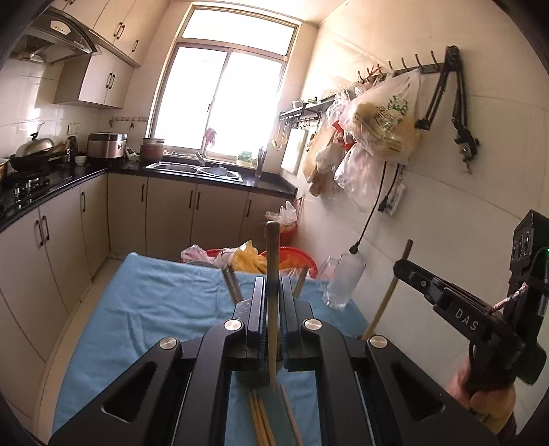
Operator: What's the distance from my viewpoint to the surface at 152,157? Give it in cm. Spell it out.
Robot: one hundred fifty centimetres
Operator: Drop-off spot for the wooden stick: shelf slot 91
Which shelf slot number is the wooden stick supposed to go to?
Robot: The wooden stick should go to shelf slot 91.
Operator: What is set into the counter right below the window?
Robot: It is a metal kitchen sink with a faucet.
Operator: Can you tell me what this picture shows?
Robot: It shows a kitchen with cabinets and dark counters around a blue-covered table, where a dark holder has long sticks standing in it and a gripper reaches in from the edge of the view.
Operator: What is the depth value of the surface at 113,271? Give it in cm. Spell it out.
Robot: one hundred twenty-seven centimetres
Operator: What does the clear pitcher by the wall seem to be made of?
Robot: It seems to be made of clear plastic or glass.
